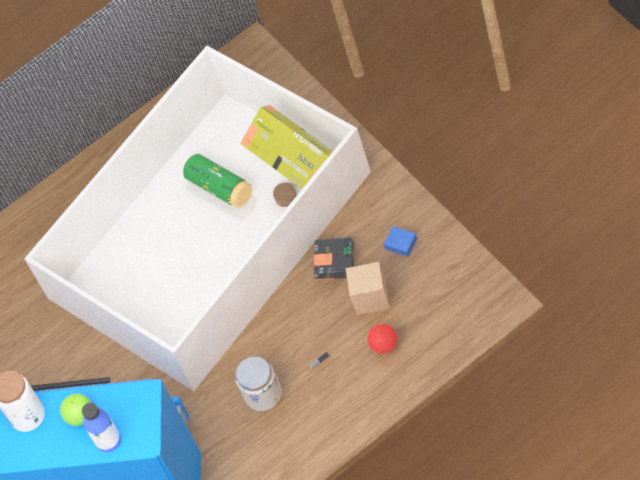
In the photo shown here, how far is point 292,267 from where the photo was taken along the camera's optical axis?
477.4cm

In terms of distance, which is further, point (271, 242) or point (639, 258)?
point (639, 258)

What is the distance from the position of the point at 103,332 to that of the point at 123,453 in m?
0.551

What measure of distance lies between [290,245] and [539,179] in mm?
1116

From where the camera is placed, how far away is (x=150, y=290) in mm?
4811

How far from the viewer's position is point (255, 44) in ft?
16.660

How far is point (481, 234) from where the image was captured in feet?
18.394

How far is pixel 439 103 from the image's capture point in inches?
229.00

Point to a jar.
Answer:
(19, 402)

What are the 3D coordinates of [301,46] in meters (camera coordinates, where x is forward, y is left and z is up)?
(5.982, 0.047, 0.496)

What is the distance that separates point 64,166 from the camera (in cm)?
501.0

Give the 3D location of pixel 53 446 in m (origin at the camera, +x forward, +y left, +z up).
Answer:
(4.302, 0.492, -0.381)

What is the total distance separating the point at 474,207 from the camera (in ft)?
18.529

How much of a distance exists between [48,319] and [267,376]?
21.51 inches

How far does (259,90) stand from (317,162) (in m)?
0.260

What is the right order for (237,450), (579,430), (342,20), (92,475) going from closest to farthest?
1. (92,475)
2. (237,450)
3. (579,430)
4. (342,20)

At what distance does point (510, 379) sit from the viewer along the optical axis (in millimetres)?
5399

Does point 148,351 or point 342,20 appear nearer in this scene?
point 148,351
